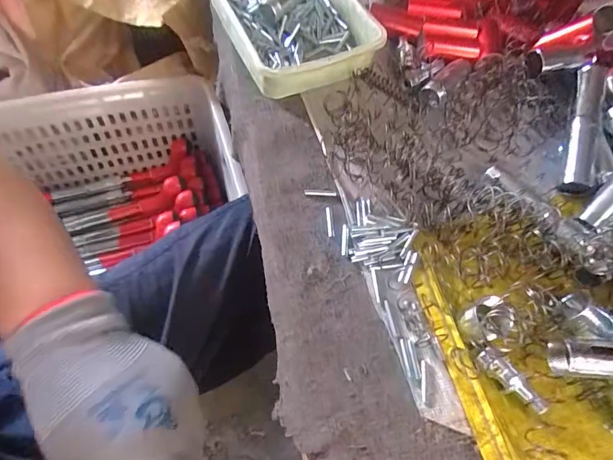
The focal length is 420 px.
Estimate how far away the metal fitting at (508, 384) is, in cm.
29.1
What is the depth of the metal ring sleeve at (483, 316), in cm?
29.9
